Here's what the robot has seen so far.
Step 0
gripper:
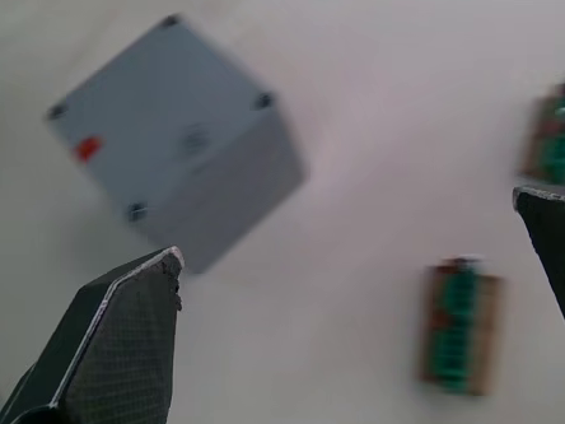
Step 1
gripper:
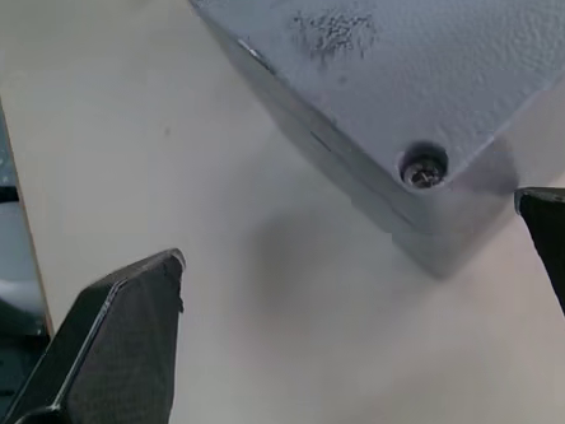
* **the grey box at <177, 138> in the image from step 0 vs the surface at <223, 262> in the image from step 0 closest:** the grey box at <177, 138> in the image from step 0
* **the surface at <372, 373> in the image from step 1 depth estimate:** 0.114 metres
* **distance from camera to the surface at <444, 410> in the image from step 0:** 0.168 metres
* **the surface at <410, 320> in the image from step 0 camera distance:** 0.185 metres
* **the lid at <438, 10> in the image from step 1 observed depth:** 0.079 metres
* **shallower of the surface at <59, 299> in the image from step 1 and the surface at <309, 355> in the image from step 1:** the surface at <309, 355> in the image from step 1
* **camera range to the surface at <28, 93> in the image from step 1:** 0.183 metres
